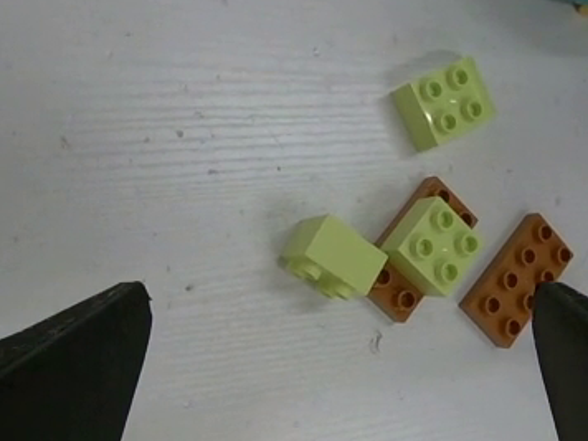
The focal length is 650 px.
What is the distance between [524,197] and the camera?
1.066 feet

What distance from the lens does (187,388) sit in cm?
26.4

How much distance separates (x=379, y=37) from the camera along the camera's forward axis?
12.00 inches

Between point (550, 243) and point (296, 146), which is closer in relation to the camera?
point (296, 146)

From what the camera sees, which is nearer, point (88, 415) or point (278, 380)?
point (88, 415)

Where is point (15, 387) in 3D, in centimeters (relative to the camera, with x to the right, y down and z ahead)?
(-4.1, 2.5, 9.9)

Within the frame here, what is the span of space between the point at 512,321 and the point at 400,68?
0.134 m

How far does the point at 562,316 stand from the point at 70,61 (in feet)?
0.693

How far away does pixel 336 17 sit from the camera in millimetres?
298

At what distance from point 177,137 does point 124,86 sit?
0.028 metres

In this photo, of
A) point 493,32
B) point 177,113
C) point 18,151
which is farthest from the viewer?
point 493,32

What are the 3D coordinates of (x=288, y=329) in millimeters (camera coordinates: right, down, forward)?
(-2, 47, 279)

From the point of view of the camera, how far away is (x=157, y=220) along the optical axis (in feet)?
0.873

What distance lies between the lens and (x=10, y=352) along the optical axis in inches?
4.16

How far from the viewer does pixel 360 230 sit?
0.964 feet

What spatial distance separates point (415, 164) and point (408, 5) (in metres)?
0.078

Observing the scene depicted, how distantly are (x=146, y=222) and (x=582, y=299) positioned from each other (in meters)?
0.185

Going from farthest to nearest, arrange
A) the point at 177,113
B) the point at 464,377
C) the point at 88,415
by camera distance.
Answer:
the point at 464,377 > the point at 177,113 > the point at 88,415

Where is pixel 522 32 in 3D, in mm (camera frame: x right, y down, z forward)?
(122, -100, 333)

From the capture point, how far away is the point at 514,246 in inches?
12.20

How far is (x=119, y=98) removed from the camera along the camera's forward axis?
265mm

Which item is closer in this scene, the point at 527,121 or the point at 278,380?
the point at 278,380

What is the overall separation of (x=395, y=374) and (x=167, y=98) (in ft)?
0.515
